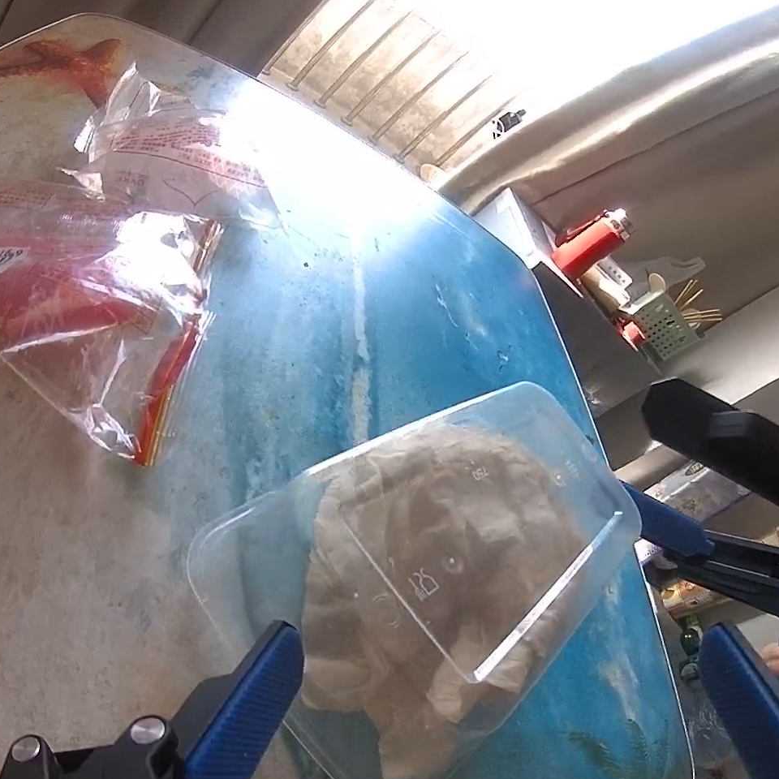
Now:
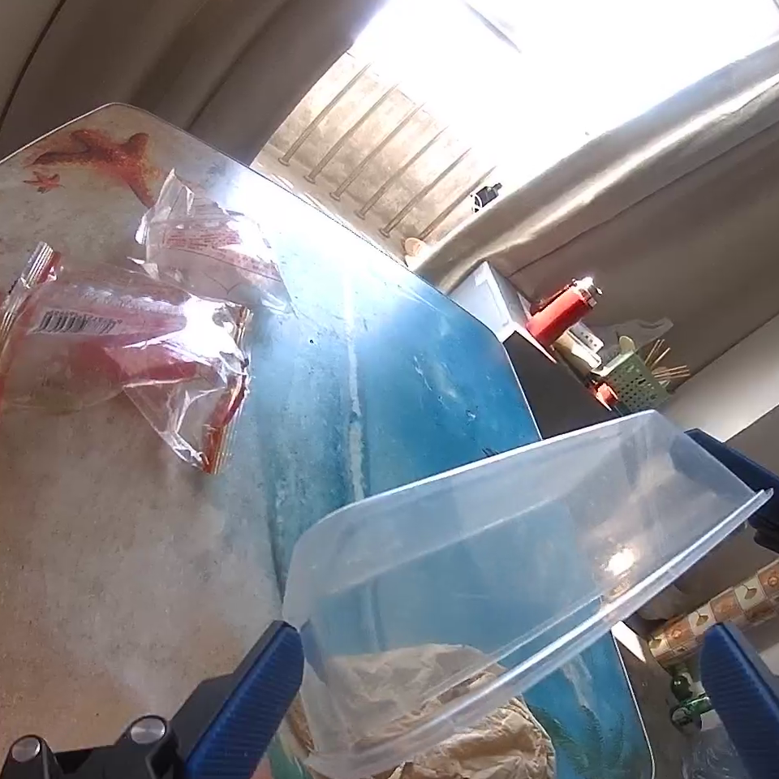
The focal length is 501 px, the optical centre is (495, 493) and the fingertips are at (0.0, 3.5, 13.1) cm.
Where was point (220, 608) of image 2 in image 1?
[167, 669]
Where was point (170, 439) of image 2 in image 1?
[86, 418]
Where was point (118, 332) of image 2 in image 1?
[20, 266]
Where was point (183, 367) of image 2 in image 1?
[115, 309]
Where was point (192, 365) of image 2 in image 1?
[126, 305]
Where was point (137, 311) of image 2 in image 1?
[52, 235]
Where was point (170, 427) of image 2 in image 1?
[88, 399]
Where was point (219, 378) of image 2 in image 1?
[167, 320]
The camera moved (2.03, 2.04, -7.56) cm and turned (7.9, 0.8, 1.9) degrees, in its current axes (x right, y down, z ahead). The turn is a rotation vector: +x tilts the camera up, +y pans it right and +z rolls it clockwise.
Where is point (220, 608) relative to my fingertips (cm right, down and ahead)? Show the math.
Same point in image 1: (167, 669)
Lens distortion: too large to triangulate
Depth by eye ≈ 17.7 cm
Right of the camera ≈ -11.2 cm
Down from the camera ≈ 4.7 cm
From the fingertips = (right, down, depth) − fingertips = (-11.2, 4.7, 17.7) − (0.0, 3.5, 13.1) = (-11.2, 1.2, 4.6) cm
Is that point where the fingertips would close? no
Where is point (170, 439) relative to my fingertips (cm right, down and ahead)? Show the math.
Same point in image 1: (86, 418)
Lens distortion: too large to triangulate
Depth by eye ≈ 18.5 cm
Right of the camera ≈ -14.2 cm
Down from the camera ≈ -2.4 cm
From the fingertips = (right, down, depth) − fingertips = (-14.2, -2.4, 18.5) − (0.0, 3.5, 13.1) = (-14.2, -5.9, 5.4) cm
Is that point where the fingertips would close? no
